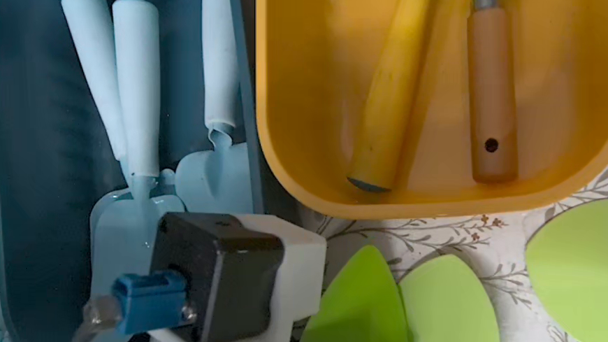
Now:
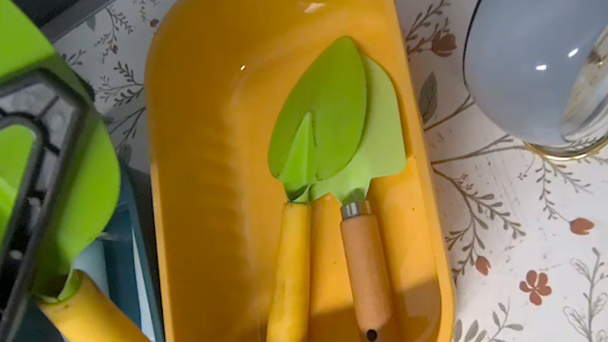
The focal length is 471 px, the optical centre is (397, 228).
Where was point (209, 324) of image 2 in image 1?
[297, 104]
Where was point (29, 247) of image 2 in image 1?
moved
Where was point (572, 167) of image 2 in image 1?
out of view
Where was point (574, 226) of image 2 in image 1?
out of view
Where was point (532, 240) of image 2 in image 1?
out of view
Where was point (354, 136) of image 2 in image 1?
out of view
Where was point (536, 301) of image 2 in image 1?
out of view
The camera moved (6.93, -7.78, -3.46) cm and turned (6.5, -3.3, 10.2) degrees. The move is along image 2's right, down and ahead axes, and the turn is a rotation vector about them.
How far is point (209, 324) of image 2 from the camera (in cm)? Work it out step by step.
In image 1: (297, 104)
Lens distortion: small, but non-square pixels can throw off triangulation
Depth by eye ≈ 28.6 cm
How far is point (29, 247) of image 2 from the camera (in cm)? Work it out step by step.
In image 1: it moved, so can't triangulate
Depth by eye ≈ 13.1 cm
